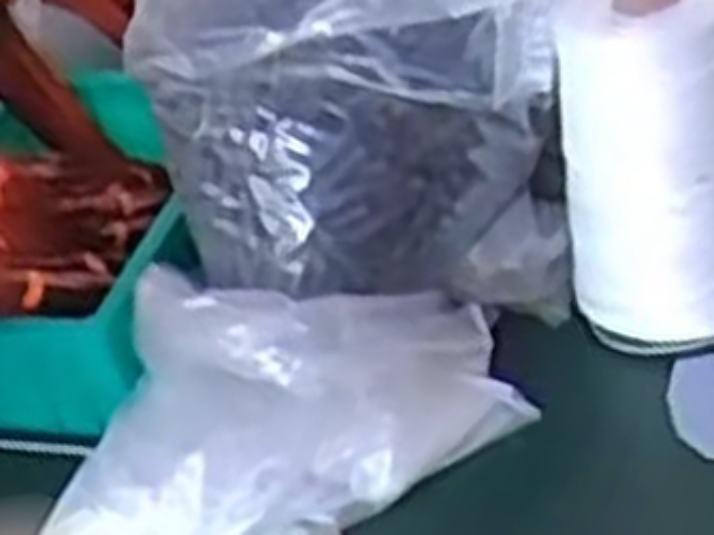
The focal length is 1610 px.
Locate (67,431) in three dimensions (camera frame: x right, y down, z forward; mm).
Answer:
(-143, 81, 802)

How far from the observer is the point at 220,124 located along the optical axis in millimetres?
727

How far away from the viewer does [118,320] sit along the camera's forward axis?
748mm

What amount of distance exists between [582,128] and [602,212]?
40 mm

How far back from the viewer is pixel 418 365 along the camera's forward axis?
0.718 metres

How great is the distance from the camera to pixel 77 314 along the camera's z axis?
772mm

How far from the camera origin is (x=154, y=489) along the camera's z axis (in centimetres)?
69.5

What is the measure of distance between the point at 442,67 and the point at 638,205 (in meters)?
0.108

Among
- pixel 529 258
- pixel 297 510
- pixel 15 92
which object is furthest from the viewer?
pixel 15 92

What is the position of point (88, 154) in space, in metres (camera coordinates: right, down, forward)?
(-0.161, -0.068, 0.968)

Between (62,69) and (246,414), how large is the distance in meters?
0.339

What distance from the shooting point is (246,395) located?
695 mm

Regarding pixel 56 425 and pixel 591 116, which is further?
pixel 56 425

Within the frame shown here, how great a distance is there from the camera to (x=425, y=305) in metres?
0.745

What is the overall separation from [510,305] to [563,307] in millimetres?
26

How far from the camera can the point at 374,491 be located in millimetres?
703

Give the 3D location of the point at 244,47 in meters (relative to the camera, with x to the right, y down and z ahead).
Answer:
(-0.049, -0.096, 0.703)

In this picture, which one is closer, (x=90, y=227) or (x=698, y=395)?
(x=698, y=395)

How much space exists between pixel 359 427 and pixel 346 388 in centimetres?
1.8

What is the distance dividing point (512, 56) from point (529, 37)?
0.041 ft

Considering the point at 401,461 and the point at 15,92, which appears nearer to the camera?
the point at 401,461

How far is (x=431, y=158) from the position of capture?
72.7cm

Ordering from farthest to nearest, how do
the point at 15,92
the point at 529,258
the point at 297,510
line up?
the point at 15,92, the point at 529,258, the point at 297,510
